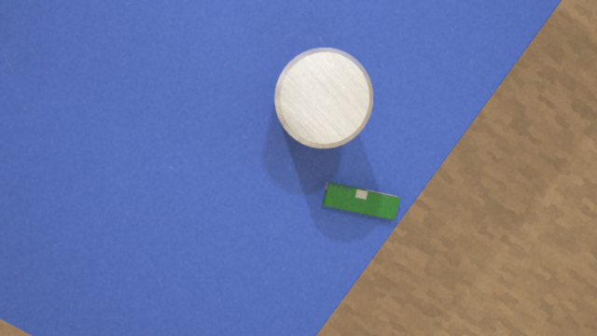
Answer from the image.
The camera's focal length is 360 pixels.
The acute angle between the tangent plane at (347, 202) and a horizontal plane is 0 deg.
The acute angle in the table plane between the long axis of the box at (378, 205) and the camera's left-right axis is 13 deg.
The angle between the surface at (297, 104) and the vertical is 90 deg.
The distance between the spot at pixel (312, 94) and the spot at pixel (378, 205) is 0.168m.
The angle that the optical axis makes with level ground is 80 deg.
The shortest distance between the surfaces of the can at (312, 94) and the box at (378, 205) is 0.048m.
